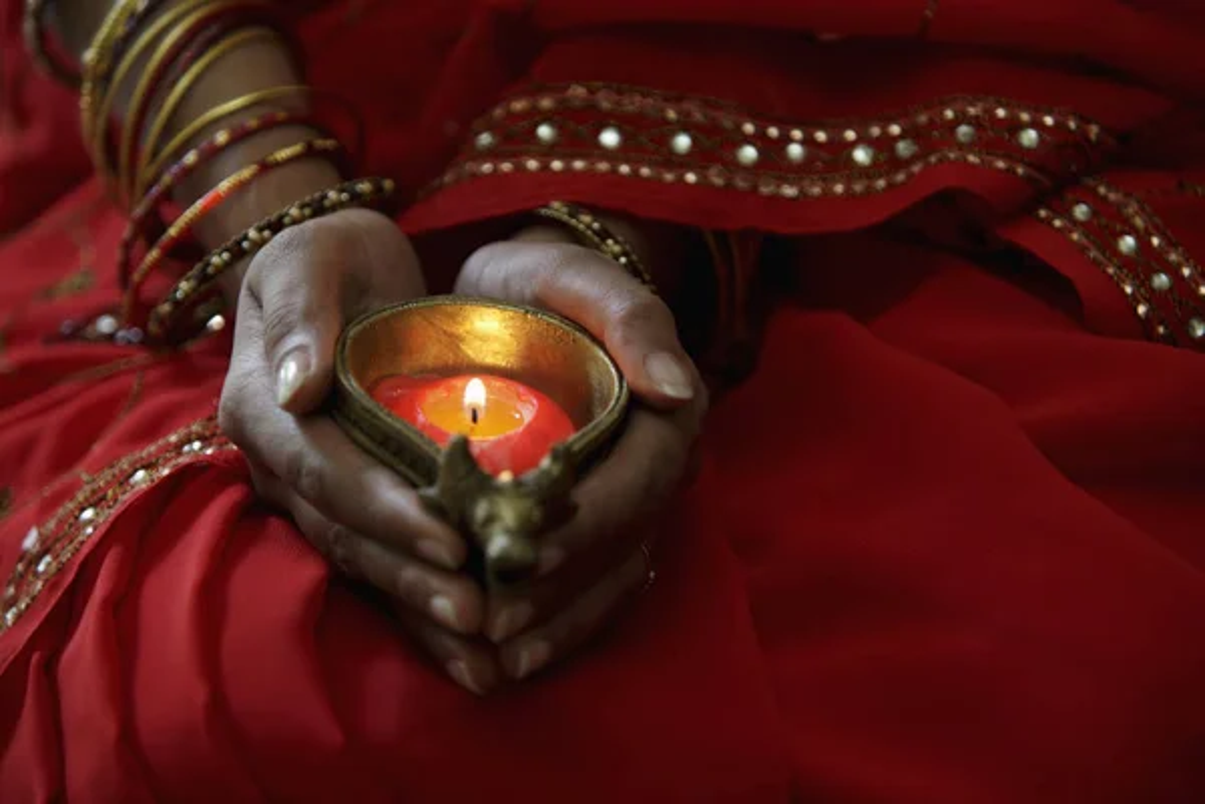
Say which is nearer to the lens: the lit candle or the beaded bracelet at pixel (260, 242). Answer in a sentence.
I'd say the lit candle.
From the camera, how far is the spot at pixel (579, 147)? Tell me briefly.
Looks like 44.2 cm.
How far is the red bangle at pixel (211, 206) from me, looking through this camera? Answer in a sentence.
Its depth is about 44.2 cm.
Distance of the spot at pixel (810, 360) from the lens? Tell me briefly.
Depth: 43.7 cm.
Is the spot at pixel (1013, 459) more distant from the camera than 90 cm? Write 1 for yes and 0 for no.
0
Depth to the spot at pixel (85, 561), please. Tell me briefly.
About 37.5 cm.
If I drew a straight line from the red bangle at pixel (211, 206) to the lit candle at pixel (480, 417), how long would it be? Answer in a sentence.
My estimate is 13.2 cm.
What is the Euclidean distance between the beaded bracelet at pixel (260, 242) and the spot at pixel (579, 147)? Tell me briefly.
About 8.3 cm, straight-line.
